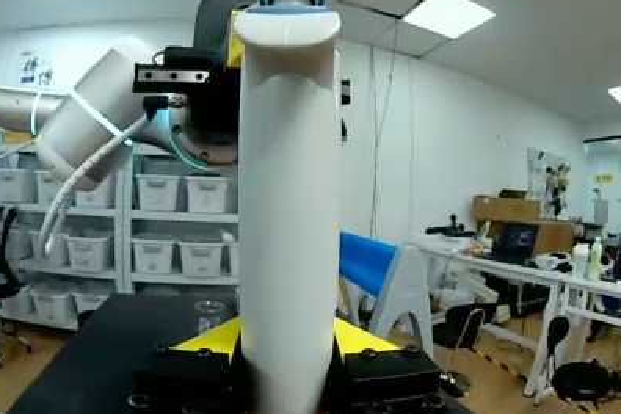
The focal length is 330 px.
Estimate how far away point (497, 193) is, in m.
3.355
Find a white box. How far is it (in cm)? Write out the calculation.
Pixel: (207, 190)
Opposite edges: (187, 193), (226, 193)
Size in pixels = 226 - 187 = 39 px
True size ≈ 25.8 cm
Depth = focal length * true size / size in pixels = 330 * 25.8 / 39 = 218.3 cm
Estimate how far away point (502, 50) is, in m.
2.544
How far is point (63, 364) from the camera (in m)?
0.448
